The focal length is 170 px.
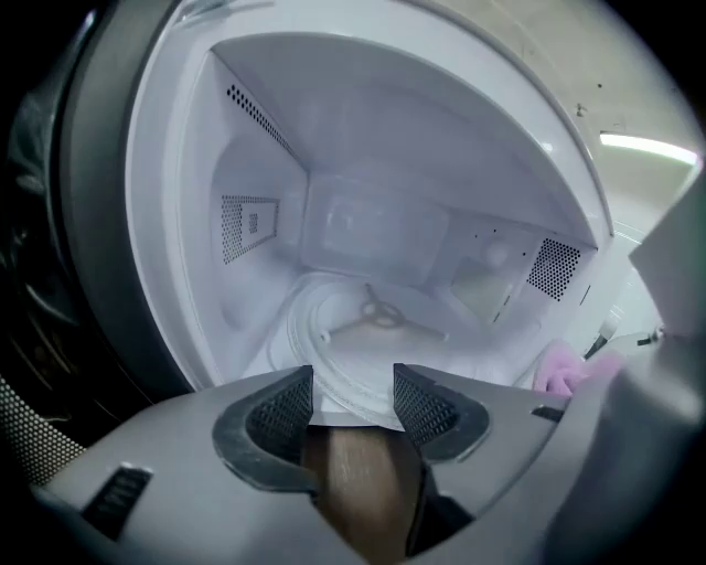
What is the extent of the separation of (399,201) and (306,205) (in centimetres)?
16.7

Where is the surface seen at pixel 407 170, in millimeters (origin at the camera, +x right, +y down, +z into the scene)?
(78, -163, 203)

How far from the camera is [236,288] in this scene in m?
0.13

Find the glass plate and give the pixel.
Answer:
[364,354]

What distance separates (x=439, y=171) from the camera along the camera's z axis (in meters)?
0.18

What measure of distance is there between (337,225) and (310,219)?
0.164 feet

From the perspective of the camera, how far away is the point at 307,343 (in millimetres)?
153

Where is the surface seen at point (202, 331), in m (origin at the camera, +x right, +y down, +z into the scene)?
(-0.073, 0.023, 0.064)

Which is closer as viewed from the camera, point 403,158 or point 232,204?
point 232,204

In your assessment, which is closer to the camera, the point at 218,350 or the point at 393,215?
the point at 218,350

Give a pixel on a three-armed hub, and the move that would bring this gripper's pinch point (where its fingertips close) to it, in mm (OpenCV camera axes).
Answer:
(381, 315), offset (32, -12, 116)

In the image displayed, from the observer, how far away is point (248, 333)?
12.6 centimetres

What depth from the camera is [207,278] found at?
0.218 ft

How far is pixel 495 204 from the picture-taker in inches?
6.94

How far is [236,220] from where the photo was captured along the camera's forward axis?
0.12 m

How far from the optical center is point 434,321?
0.766ft

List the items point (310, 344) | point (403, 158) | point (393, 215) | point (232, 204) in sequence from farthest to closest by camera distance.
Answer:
point (393, 215) → point (403, 158) → point (310, 344) → point (232, 204)

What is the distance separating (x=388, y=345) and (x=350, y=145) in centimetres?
24.4

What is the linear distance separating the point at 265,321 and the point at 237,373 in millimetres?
70
